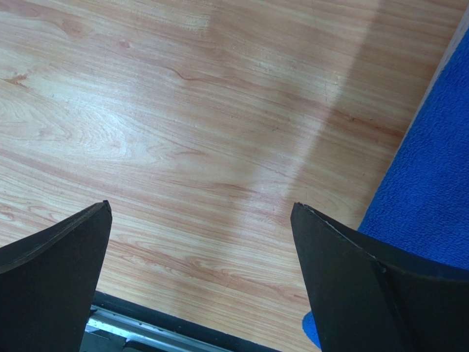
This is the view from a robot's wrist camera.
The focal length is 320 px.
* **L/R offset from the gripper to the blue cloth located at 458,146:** Right 124 millimeters
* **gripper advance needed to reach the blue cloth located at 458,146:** 24 millimeters
